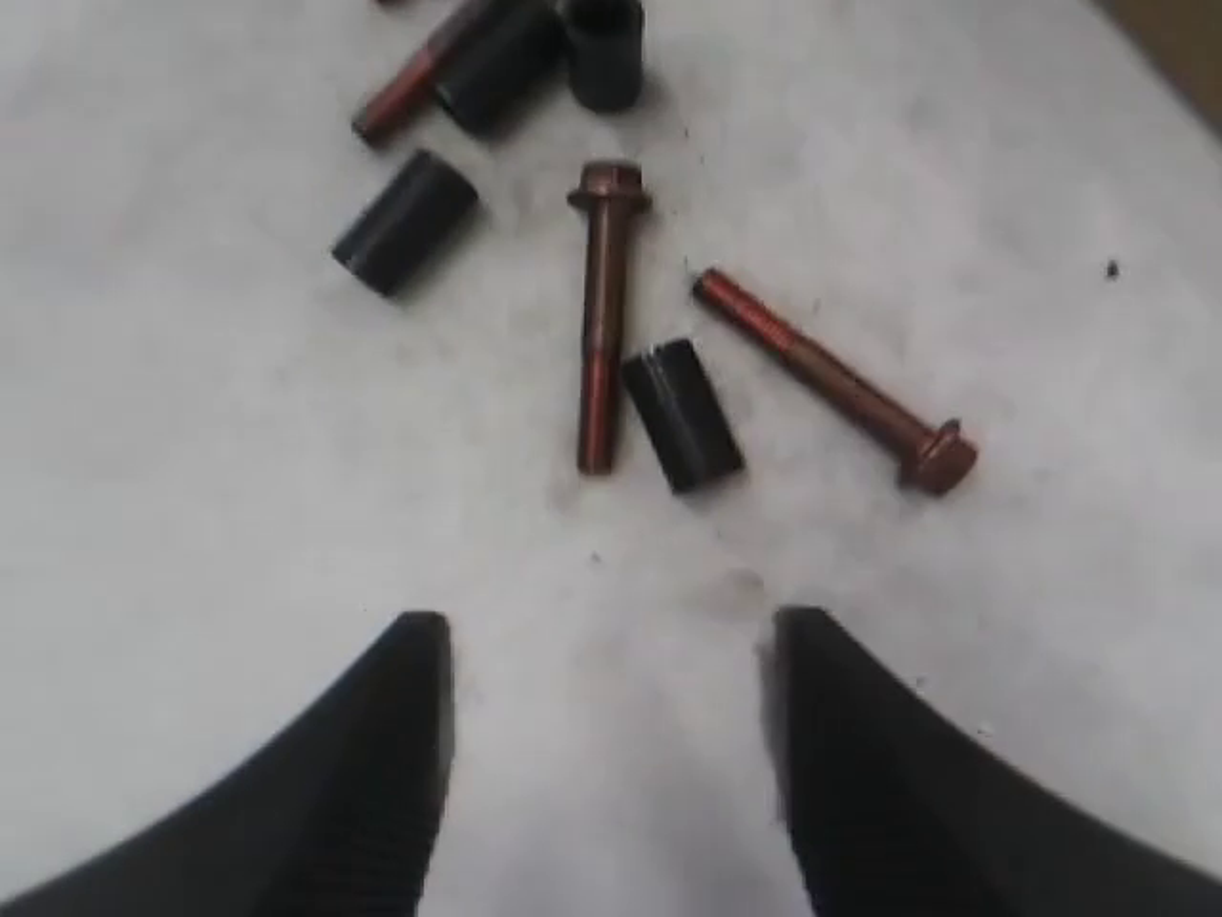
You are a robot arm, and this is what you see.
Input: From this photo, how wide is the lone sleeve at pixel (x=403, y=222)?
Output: 1.8 centimeters
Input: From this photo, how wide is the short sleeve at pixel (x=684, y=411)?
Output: 1.7 centimeters
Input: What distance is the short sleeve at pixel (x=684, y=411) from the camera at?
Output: 20.9 centimeters
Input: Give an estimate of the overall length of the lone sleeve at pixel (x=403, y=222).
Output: 3.3 centimeters
